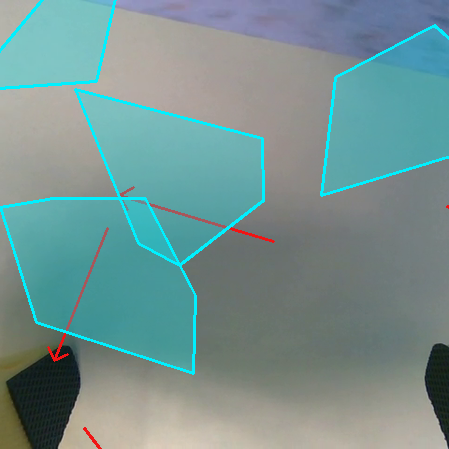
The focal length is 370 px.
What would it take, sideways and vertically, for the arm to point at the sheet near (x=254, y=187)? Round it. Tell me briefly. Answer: Go 0 cm to the right and 4 cm up.
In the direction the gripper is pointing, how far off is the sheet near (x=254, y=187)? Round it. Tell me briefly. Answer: Something like 2 cm.
